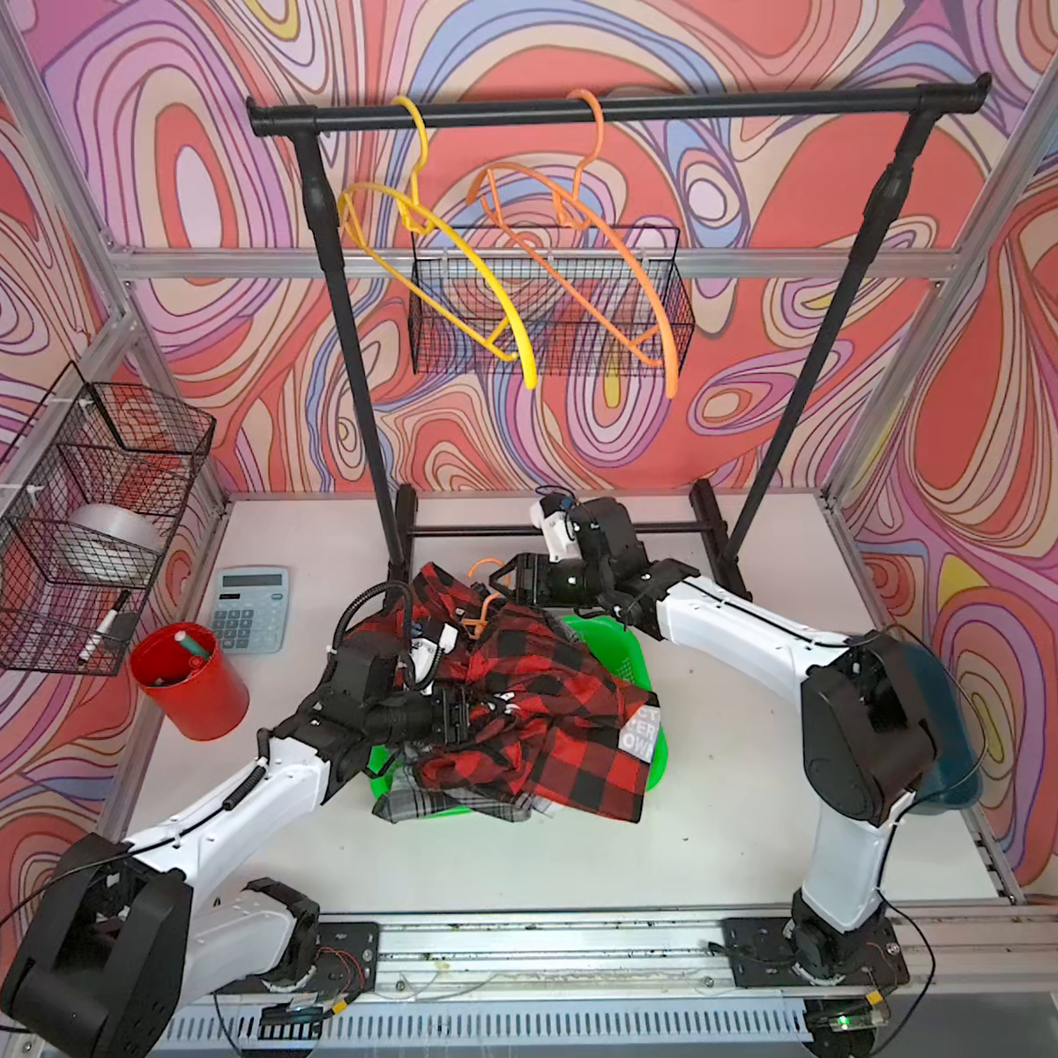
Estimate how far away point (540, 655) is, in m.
0.826
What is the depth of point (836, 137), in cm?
80.9
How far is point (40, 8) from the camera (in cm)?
70.5
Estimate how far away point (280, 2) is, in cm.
71.6
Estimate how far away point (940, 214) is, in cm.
88.1
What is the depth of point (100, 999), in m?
0.401
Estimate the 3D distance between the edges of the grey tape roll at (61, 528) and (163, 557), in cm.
10.2
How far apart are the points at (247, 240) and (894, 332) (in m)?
0.988
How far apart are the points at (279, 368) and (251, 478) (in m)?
0.266
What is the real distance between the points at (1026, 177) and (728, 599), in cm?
70.7
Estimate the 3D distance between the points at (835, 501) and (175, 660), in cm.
119.0
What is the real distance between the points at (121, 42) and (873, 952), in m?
1.340
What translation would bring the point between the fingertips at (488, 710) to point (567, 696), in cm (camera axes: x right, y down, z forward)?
9.6, -2.7, -4.0
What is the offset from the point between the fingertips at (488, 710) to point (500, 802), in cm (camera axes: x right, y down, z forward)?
1.5, 8.5, -8.5
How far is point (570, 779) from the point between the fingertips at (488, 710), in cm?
13.7
